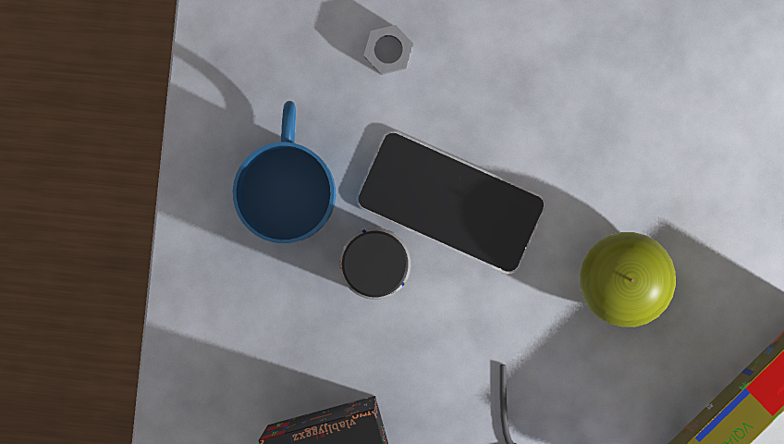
[request] What's the distance to the phone near (x=450, y=202) from the camera position? Report lengths in m.
[reply] The range from the camera to the phone near (x=450, y=202) is 2.4 m.
[request] What's the distance from my viewpoint to the nut near (x=395, y=34)? Report lengths in m.
[reply] Looking through the camera, the nut near (x=395, y=34) is about 2.4 m away.
[request] what's the real distance the point at (x=403, y=137) to the mug near (x=284, y=188)
Report lengths in m.
[reply] The distance separating the point at (x=403, y=137) and the mug near (x=284, y=188) is roughly 0.1 m.
[request] Is the mug near (x=284, y=188) nearer than 5 m to the camera or not?
[reply] Yes.
[request] From the camera's point of view, is the jar near (x=374, y=264) more than 1 m away?
[reply] Yes.
[request] Estimate the camera's range to the point at (x=299, y=237). Report lengths in m.
[reply] The camera is separated from the point at (x=299, y=237) by 2.3 m.
